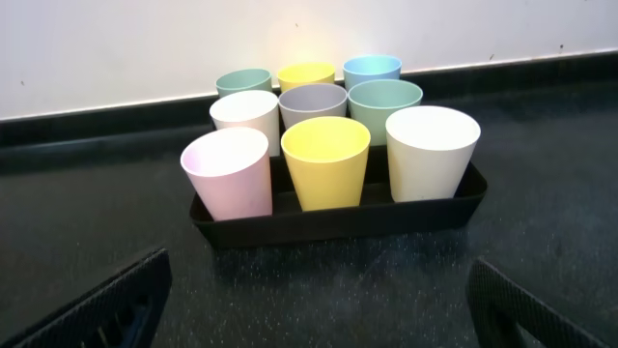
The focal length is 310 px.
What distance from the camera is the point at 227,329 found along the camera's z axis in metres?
0.23

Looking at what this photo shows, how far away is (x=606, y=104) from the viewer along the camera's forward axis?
42.9cm

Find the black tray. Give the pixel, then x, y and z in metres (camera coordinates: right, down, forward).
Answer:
(338, 220), at (0.031, 0.040, 0.270)

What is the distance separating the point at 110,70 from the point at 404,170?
1.499ft

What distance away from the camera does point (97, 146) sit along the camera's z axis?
49.4 cm

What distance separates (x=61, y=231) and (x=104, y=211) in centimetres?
4.5

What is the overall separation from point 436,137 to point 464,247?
3.88 inches

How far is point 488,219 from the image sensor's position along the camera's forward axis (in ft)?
0.94

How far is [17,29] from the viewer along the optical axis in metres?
0.44

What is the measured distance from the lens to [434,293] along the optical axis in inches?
9.26

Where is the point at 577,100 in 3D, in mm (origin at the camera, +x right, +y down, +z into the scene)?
(397, -108, 447)

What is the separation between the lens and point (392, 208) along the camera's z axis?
0.26m

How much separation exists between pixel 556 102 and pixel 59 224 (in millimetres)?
668

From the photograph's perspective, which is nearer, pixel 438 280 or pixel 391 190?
pixel 438 280

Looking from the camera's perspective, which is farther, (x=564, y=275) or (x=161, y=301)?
(x=564, y=275)

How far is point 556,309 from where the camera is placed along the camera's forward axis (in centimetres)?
6.7

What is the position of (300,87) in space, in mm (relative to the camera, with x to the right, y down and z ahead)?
(-2, -105, 378)

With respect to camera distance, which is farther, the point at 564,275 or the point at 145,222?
the point at 145,222
